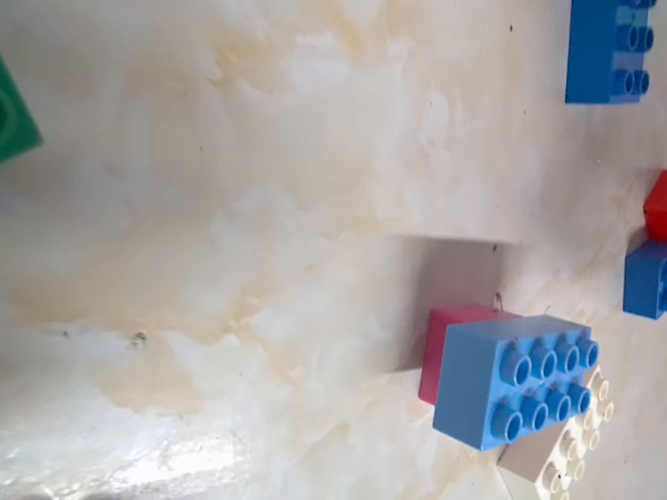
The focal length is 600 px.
Of the pair the spot at pixel [197, 367] and the spot at pixel [7, 272], the one farther out is the spot at pixel [197, 367].
Of the pair the spot at pixel [637, 300] and the spot at pixel [214, 320], the one farther out is the spot at pixel [637, 300].
The distance from the camera to the spot at pixel [153, 23] is 0.125 m.
distance from the spot at pixel [7, 272] to the spot at pixel [214, 320] is roughly 0.045 m
The spot at pixel [66, 398] lies at a distance from the spot at pixel [69, 180] of about 0.041 m.
